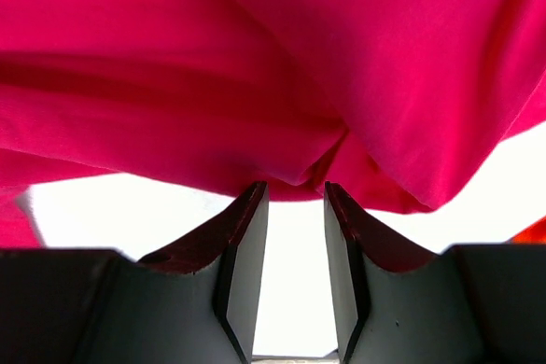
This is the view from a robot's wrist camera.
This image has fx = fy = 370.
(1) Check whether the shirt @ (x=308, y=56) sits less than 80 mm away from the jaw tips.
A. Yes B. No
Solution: A.
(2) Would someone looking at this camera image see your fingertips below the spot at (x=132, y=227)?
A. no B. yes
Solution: A.
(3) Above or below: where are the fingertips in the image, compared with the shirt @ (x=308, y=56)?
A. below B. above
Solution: A.
